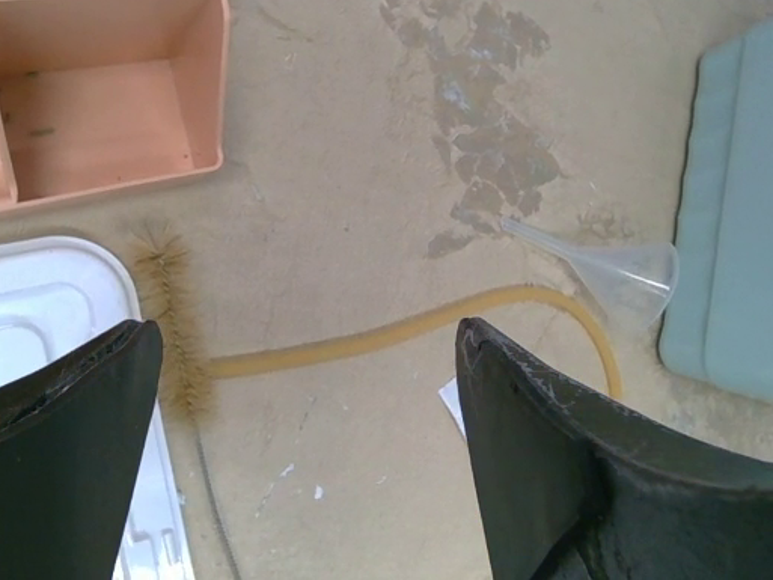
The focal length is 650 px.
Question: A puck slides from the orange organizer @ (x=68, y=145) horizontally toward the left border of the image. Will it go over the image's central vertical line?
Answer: no

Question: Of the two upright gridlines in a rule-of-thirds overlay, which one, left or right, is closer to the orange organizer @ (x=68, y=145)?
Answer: left

